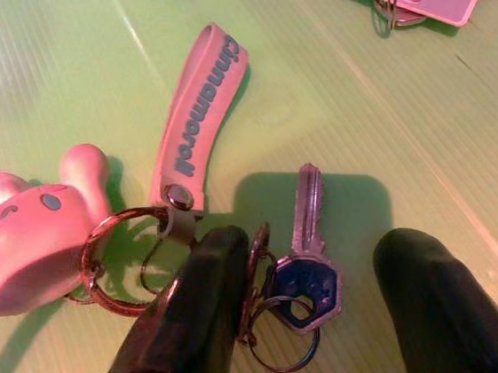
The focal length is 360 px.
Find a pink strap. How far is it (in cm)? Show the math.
Location: (194, 115)
Edge pixels: (170, 108), (221, 124)
Size in pixels = sqrt((221 - 170)^2 + (124 - 108)^2) = 53 px
Real size: about 1.7 cm
Distance = focal length * real size / size in pixels = 360 * 1.7 / 53 = 11.5 cm
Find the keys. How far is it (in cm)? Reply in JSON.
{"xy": [306, 266], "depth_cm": 10.2}
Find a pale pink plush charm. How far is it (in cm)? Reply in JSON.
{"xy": [43, 227], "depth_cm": 9.5}
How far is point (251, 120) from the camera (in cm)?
12.9
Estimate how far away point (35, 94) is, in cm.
13.8
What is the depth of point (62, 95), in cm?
13.7
